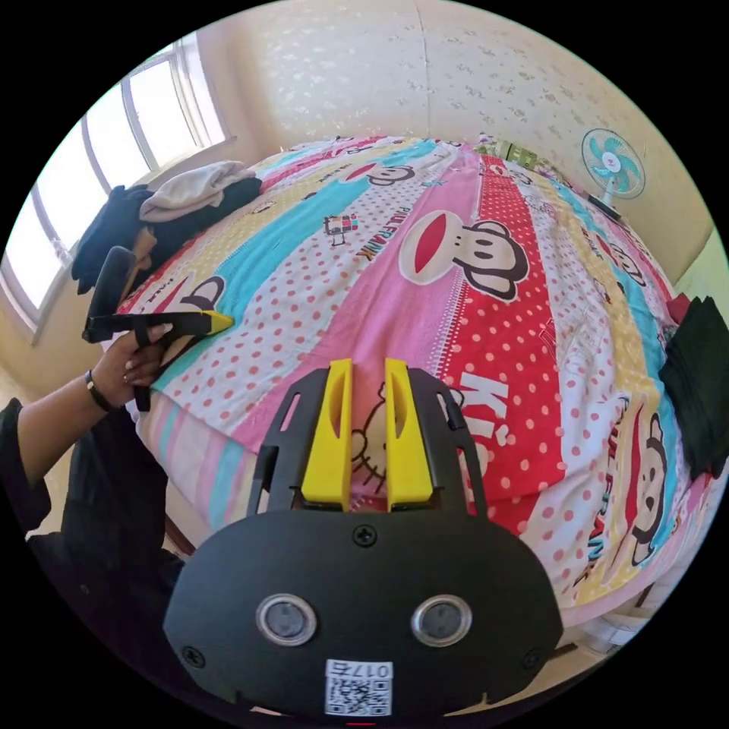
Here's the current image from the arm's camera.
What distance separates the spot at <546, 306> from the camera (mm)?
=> That's 163 millimetres.
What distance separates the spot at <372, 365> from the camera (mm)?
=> That's 148 millimetres.
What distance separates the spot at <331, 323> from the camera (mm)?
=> That's 180 millimetres.
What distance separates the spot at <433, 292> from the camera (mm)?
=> That's 182 millimetres.
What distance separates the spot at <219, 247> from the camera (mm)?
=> That's 268 millimetres.
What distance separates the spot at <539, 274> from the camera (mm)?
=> That's 181 millimetres.
